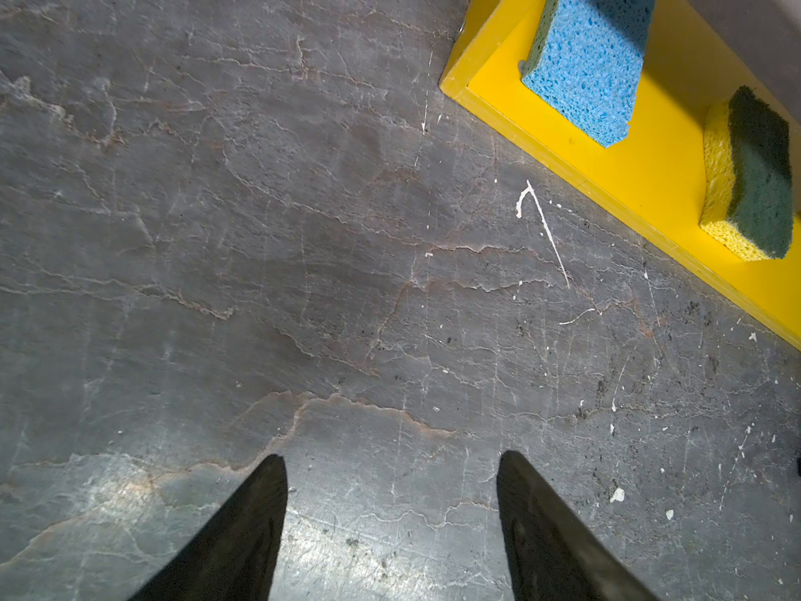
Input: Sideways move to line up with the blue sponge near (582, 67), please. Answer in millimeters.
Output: 119 millimetres to the right.
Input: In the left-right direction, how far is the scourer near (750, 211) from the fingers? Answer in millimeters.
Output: 259 millimetres to the right.
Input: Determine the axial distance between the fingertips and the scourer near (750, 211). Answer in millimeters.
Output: 172 millimetres.
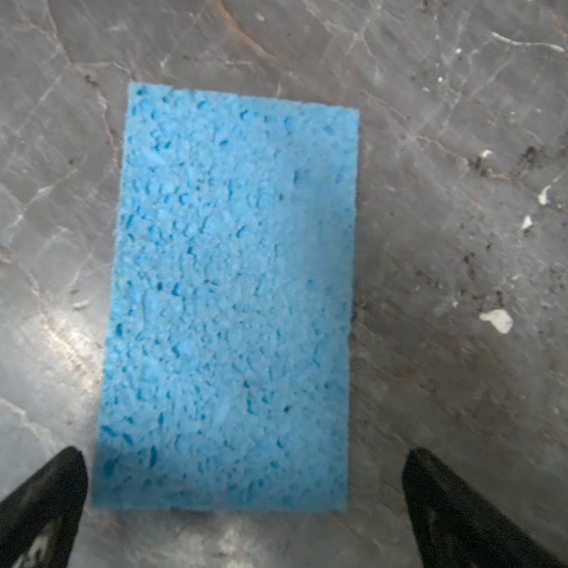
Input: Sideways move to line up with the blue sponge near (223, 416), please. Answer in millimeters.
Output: 6 millimetres to the left.
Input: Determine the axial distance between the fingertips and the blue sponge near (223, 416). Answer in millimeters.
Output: 9 millimetres.
